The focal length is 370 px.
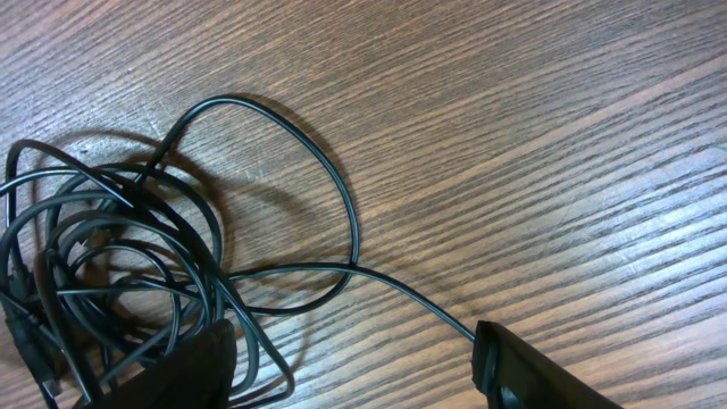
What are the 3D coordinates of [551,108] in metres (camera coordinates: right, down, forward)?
(0.074, -0.036, 0.141)

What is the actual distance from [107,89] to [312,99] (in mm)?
87

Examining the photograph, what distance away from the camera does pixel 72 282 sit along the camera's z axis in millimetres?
168

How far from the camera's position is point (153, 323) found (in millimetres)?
180

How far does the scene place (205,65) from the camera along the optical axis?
14.6cm

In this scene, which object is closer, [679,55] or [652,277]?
[679,55]

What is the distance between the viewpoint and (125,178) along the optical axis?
0.154 m

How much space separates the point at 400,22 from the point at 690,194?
13.3 centimetres

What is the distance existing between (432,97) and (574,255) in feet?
0.295

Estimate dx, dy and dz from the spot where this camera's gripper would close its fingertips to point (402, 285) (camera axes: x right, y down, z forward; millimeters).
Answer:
(19, 1, 67)

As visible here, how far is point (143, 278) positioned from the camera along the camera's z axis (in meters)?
0.168

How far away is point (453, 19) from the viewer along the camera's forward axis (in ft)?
0.444

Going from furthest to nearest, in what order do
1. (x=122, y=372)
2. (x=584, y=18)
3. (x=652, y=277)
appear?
(x=122, y=372) → (x=652, y=277) → (x=584, y=18)

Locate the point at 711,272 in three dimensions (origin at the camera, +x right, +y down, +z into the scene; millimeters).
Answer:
(147, 29, 152)

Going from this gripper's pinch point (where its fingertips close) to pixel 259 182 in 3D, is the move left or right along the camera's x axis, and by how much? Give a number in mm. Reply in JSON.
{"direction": "left", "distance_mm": 43}

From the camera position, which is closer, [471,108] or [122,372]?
[471,108]

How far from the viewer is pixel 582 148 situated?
0.471 feet

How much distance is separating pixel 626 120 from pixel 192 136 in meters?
0.173

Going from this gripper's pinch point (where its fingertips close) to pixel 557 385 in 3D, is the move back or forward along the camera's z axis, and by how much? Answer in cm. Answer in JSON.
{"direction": "back", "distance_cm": 3.3}

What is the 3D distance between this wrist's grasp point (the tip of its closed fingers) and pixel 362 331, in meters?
0.081

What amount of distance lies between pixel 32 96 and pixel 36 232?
0.063 m

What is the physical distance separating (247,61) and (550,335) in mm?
176

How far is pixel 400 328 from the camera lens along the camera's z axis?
170mm

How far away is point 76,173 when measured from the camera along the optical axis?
0.155 meters

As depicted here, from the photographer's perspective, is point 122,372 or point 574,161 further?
point 122,372

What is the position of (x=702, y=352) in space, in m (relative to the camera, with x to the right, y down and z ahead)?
(0.152, 0.066, 0.162)

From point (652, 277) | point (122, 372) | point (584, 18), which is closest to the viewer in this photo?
point (584, 18)
